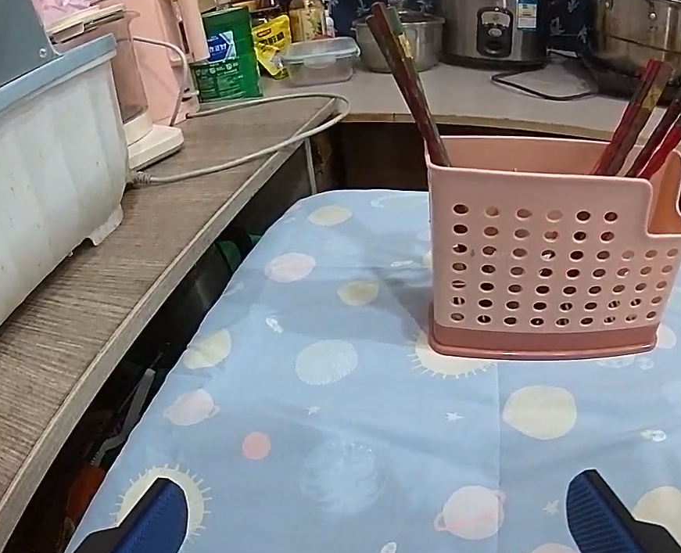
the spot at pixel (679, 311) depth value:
344 mm
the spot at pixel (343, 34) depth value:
1244 mm
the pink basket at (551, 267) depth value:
286 mm
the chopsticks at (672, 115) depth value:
228 mm
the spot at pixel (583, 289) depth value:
291 mm
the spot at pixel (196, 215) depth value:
438 mm
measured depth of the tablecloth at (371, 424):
302 mm
